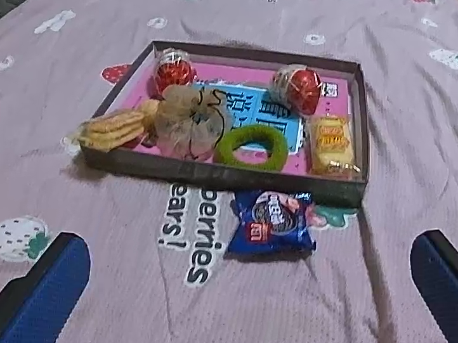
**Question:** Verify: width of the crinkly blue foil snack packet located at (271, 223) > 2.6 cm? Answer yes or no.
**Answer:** yes

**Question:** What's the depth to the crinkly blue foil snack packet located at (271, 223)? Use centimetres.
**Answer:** 32.1 cm

